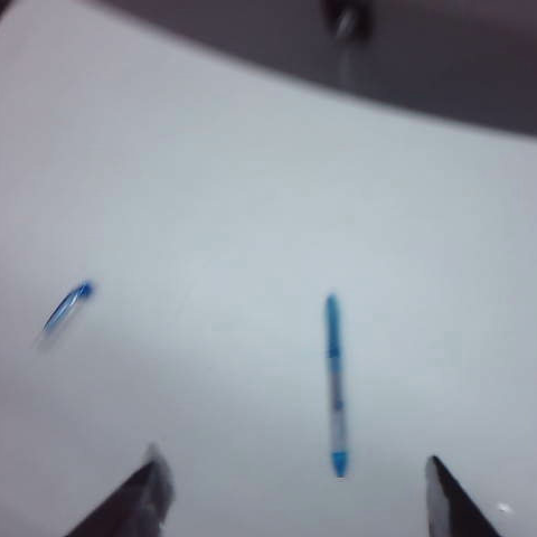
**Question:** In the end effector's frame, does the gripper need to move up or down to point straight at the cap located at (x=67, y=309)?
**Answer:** In gripper coordinates, pointing straight at the cap located at (x=67, y=309) requires the gripper to move down.

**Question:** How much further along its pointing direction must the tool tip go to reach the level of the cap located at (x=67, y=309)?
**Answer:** Ignoring sideways offset, the cap located at (x=67, y=309) is ahead of the fingertips along the gripper's pointing direction by 28.5 cm.

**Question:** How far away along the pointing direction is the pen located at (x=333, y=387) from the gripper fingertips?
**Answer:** Along the tool axis, the pen located at (x=333, y=387) sits beyond the tool tip by 22.0 cm.

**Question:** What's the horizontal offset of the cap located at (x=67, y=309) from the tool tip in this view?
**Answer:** The TCP must translate sideways to align with the cap located at (x=67, y=309), by 23.2 cm to the left.

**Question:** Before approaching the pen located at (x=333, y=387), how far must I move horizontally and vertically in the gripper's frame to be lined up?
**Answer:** The in-plane displacement from the gripper axis to the pen located at (x=333, y=387) amounts to 0.3 cm to the left and 19.9 cm down.

